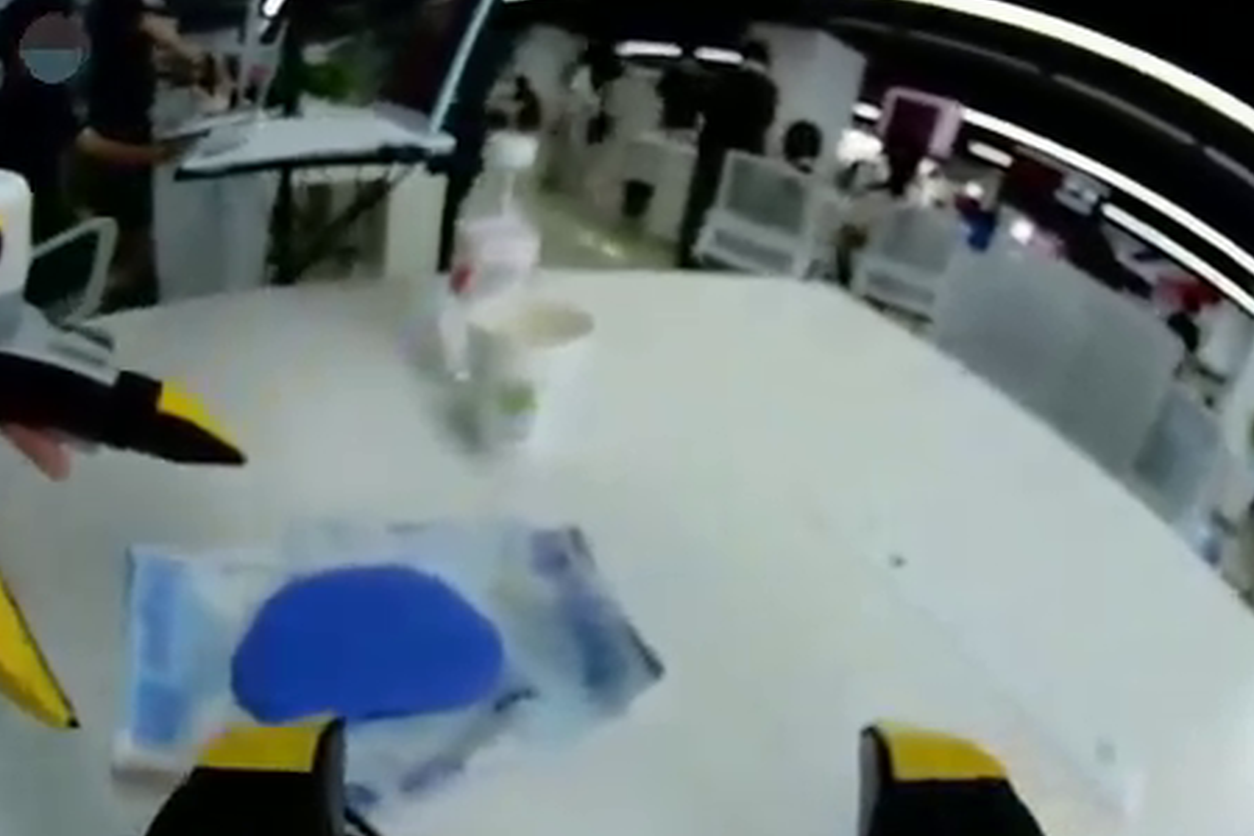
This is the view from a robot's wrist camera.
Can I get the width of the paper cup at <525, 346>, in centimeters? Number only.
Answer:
6.2
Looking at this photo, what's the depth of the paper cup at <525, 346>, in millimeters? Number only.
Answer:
308
